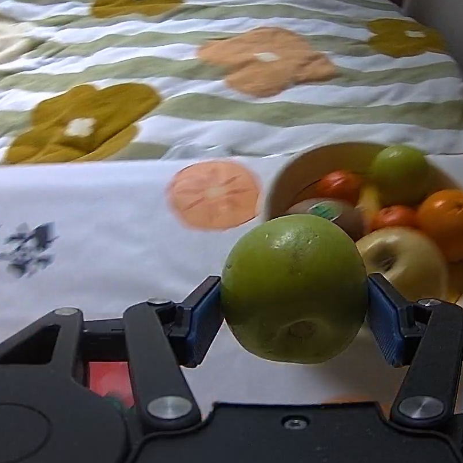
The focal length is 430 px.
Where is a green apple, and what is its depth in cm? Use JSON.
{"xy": [399, 174], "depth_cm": 34.9}
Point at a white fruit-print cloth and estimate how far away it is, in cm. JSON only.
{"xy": [75, 227], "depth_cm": 31.6}
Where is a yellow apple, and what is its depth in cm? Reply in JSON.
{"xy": [403, 259], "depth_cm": 25.2}
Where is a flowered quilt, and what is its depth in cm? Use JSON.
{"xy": [166, 67], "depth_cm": 79.1}
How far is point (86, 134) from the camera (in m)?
0.65
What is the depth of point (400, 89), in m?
0.84
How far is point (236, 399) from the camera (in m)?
0.25
